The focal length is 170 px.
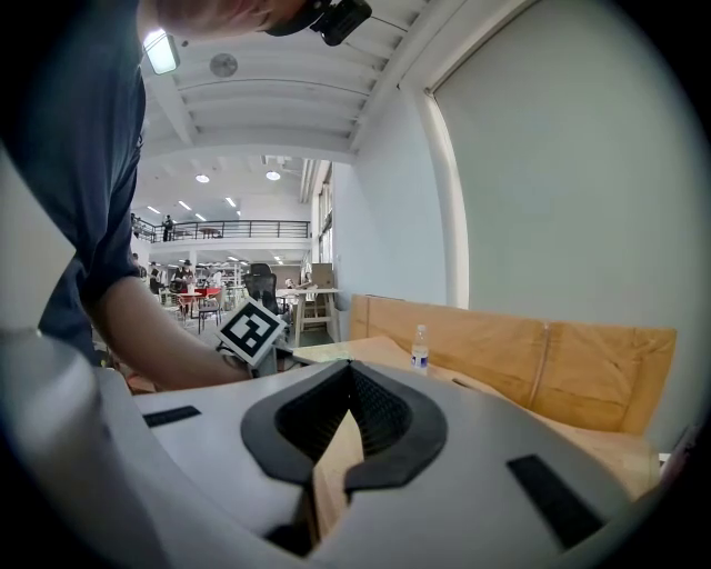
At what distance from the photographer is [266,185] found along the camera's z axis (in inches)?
229.06

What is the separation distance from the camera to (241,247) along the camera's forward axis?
19.807 feet

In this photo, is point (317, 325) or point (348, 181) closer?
point (348, 181)

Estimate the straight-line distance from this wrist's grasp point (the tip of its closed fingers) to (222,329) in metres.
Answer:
0.161

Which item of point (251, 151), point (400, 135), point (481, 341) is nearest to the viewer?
point (481, 341)

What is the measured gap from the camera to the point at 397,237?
3.785 ft

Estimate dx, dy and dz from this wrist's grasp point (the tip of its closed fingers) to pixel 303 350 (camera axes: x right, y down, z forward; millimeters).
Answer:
(-298, 358, 836)

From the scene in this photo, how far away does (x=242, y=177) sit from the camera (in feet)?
17.610

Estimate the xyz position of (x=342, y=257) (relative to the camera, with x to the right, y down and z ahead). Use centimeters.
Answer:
(-18.5, -37.9, 253.6)

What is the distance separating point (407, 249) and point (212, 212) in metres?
7.909

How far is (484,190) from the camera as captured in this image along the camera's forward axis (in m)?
0.668

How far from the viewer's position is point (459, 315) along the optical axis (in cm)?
64.8

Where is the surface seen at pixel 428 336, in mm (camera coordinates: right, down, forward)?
(380, 281, 808)

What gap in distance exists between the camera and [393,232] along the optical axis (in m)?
1.193

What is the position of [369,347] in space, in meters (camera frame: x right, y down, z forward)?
(0.088, 0.398, 0.983)

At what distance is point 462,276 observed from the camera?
792 millimetres

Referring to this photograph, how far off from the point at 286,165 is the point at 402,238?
21.039ft

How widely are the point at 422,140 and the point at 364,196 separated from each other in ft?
2.997

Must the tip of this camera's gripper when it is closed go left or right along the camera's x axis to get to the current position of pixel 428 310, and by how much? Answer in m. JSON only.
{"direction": "right", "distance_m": 0.387}

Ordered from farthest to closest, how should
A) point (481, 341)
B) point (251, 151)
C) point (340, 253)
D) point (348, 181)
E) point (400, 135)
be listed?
point (340, 253)
point (348, 181)
point (251, 151)
point (400, 135)
point (481, 341)

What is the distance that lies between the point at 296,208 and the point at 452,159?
271.26 inches

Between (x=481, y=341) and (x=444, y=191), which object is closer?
(x=481, y=341)

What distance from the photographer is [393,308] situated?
1117mm

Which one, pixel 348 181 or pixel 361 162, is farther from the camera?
pixel 348 181

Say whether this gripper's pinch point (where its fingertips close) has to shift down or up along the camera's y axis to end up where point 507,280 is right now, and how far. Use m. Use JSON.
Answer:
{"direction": "up", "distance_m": 0.060}

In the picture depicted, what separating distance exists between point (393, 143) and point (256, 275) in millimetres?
2320

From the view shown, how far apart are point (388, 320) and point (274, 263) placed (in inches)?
286.05
